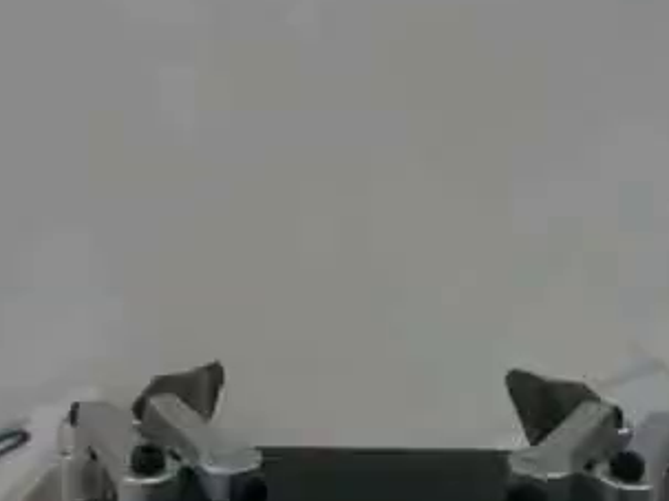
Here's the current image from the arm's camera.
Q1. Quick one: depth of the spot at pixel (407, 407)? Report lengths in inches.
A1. Somewhere near 28.7 inches.

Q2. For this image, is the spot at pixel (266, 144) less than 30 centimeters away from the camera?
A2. no

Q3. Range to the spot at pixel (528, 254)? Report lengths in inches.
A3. Around 26.7 inches.

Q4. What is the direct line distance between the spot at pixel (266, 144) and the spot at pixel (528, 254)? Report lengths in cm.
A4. approx 26.4 centimeters

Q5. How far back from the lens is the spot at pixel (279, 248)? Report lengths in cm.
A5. It's 69.6 centimeters away.

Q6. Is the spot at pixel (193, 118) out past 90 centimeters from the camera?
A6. no

